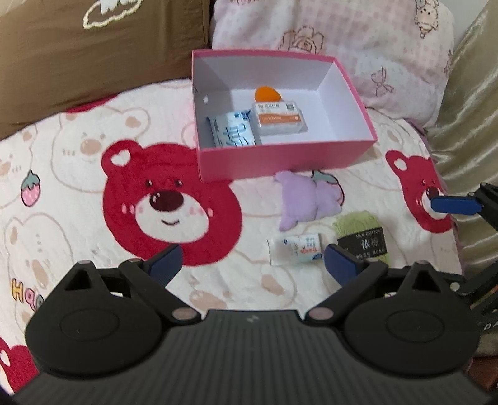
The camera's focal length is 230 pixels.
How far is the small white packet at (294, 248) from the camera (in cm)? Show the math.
Real size ~ 4.3 cm
Endpoints: (293, 235), (296, 263)
Size in pixels = sqrt((296 - 293)**2 + (263 - 235)**2) = 28 px
Depth = focal length * real size / size in pixels = 230 * 4.3 / 28 = 35.3 cm
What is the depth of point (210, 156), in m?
0.291
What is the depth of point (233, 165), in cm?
33.2
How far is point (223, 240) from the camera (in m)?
0.342
